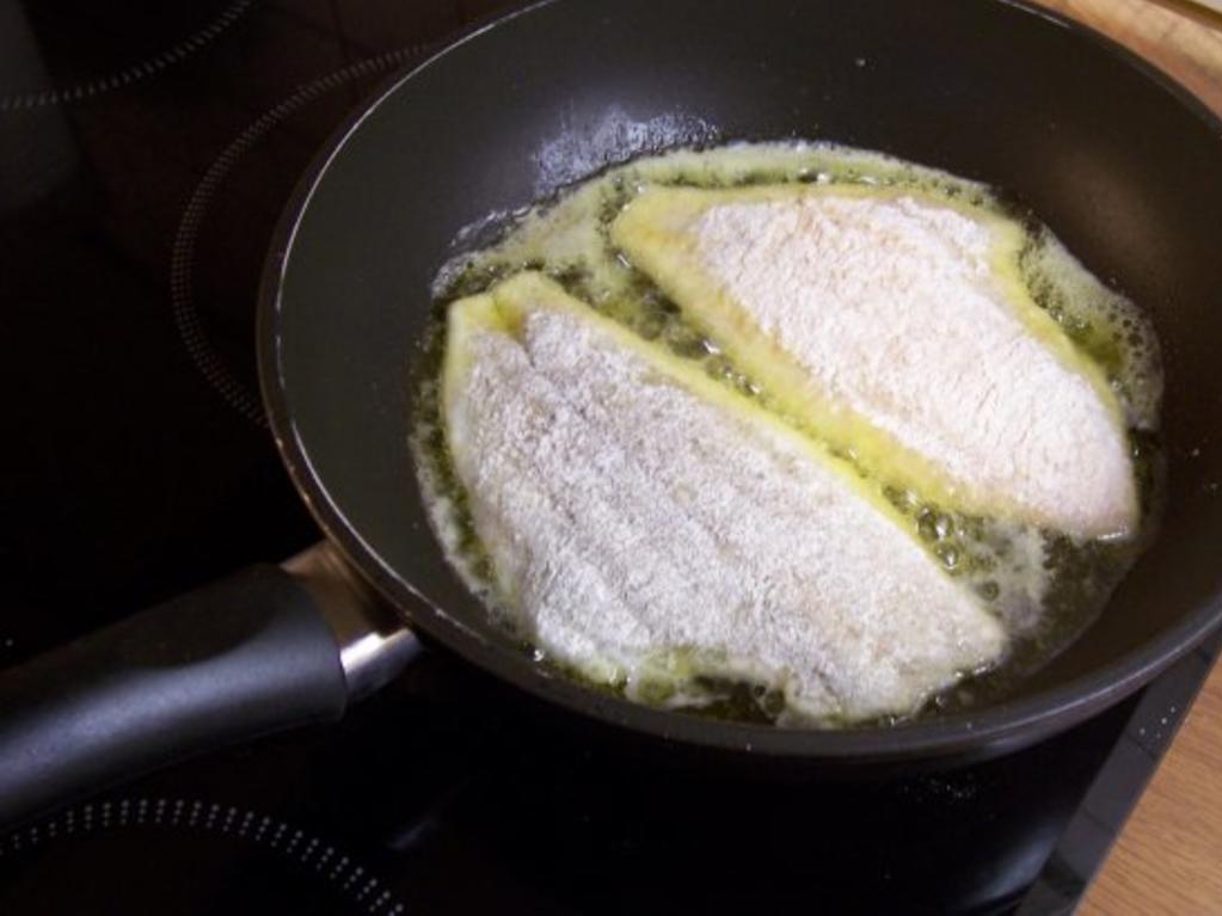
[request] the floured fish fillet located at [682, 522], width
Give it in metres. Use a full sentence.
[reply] In reality, the floured fish fillet located at [682, 522] is 0.079 metres wide.
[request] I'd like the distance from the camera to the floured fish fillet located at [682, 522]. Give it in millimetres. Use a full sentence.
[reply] The floured fish fillet located at [682, 522] lies at roughly 560 millimetres from the camera.
